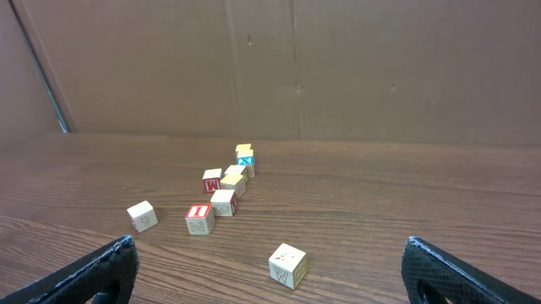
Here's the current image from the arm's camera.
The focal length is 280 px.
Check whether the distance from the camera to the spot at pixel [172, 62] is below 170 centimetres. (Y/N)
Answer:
Y
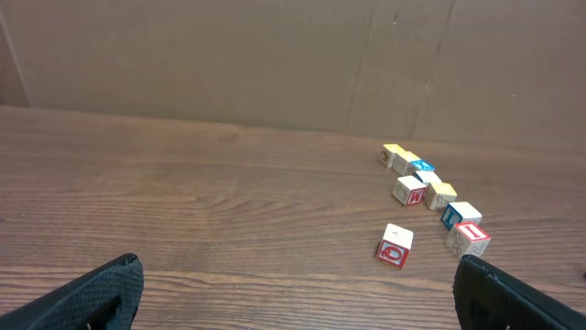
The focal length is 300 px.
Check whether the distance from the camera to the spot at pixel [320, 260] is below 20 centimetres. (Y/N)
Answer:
N
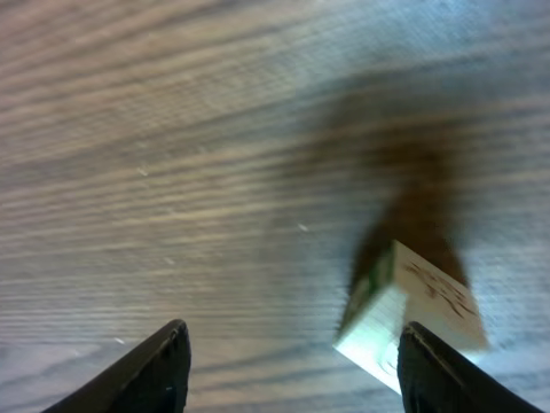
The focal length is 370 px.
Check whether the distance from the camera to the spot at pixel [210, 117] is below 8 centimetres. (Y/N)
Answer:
N
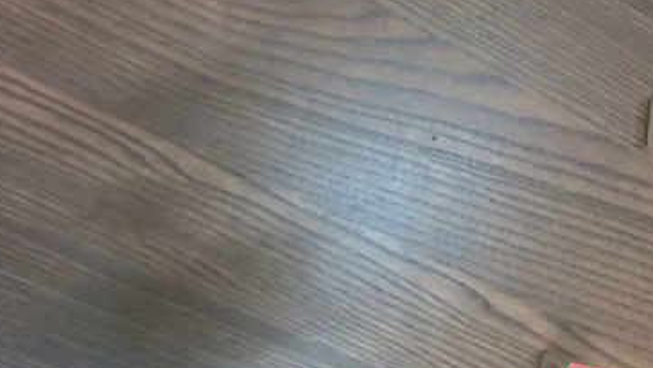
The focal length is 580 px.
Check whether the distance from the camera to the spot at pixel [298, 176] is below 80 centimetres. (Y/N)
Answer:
Y
